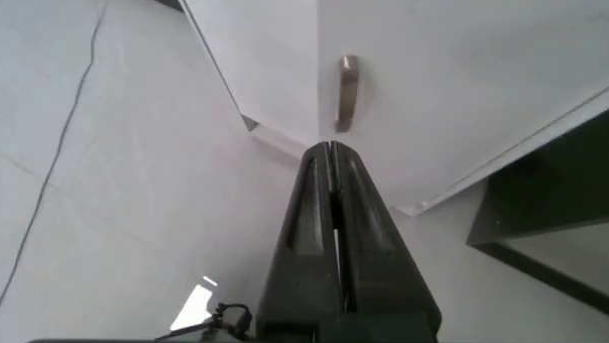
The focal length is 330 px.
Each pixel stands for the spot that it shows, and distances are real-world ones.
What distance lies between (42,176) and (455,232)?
1.28 m

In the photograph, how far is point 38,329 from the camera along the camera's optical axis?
3.038 ft

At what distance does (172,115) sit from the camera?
1.10m

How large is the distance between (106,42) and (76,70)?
150mm

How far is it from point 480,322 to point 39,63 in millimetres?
1709

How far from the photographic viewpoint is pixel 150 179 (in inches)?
40.50

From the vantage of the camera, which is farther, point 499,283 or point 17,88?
point 17,88

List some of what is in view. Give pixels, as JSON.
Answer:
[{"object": "door handle", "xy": [346, 92]}]

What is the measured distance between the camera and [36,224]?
1.02 metres

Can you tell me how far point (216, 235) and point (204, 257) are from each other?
7.0 cm

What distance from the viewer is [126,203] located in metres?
1.01

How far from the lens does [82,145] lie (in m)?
1.10

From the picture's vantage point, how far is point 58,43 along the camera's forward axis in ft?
4.17

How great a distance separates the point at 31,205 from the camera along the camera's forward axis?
3.410 feet

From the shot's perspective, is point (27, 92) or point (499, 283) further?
point (27, 92)

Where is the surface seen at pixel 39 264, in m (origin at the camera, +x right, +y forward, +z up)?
(-0.791, 0.983, -0.279)

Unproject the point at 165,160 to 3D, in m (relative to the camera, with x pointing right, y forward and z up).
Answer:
(-0.439, 1.045, 0.033)
